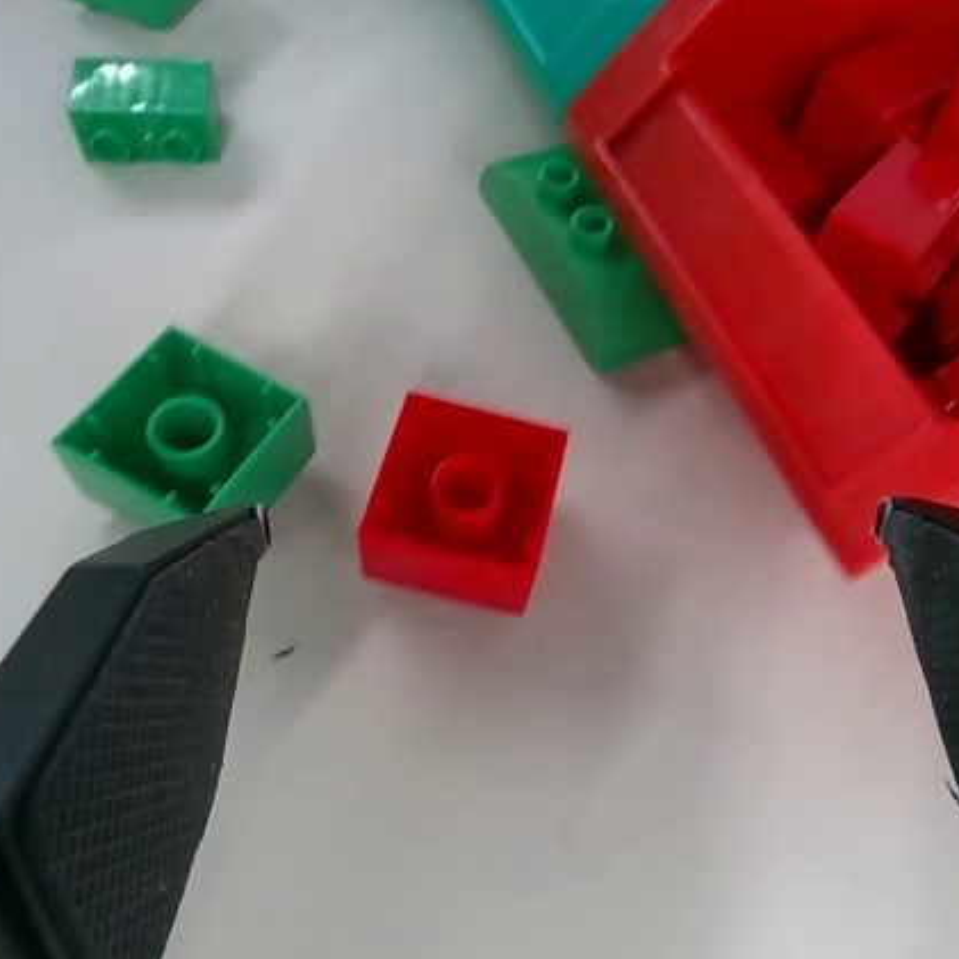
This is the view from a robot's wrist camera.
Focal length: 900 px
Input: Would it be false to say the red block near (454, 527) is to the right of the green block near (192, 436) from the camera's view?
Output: No.
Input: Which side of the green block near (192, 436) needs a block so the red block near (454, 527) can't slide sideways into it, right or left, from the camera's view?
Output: Right.
